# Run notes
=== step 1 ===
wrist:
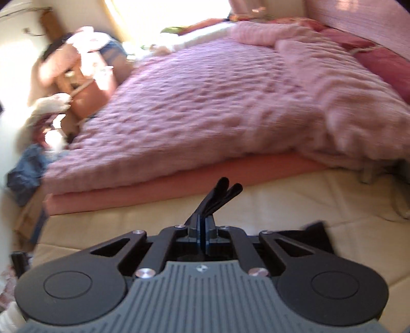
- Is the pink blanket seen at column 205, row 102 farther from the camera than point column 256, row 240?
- Yes
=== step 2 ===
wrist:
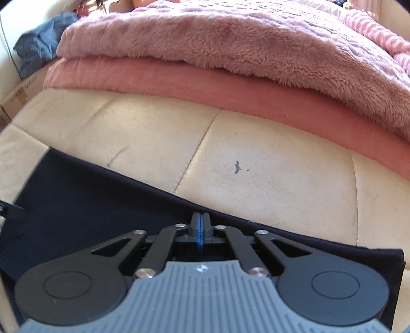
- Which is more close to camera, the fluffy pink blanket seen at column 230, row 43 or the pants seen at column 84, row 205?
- The pants
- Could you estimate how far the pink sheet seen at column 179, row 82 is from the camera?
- 267 mm
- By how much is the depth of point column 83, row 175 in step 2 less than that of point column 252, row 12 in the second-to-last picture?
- 1182 mm
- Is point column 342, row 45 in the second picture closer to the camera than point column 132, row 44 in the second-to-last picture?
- Yes
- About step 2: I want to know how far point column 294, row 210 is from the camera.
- 157 mm
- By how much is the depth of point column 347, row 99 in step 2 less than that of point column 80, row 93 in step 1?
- 1373 mm
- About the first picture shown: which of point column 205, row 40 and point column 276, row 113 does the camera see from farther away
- Point column 205, row 40
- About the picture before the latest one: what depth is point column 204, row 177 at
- 520 mm
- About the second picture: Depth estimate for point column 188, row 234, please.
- 99 mm
